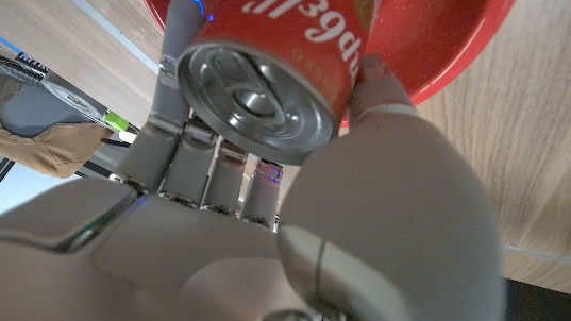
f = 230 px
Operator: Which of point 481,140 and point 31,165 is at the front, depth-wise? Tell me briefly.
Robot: Point 481,140 is nearer the lens.
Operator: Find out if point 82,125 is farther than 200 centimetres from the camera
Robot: no
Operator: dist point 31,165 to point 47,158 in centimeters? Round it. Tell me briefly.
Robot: Roughly 8 centimetres in a straight line.
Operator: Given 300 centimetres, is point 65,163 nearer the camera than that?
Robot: yes
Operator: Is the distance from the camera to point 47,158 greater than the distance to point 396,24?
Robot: yes
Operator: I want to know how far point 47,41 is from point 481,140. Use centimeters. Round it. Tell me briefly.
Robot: It's about 52 centimetres.
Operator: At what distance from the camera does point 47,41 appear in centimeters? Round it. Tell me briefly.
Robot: Approximately 29 centimetres.
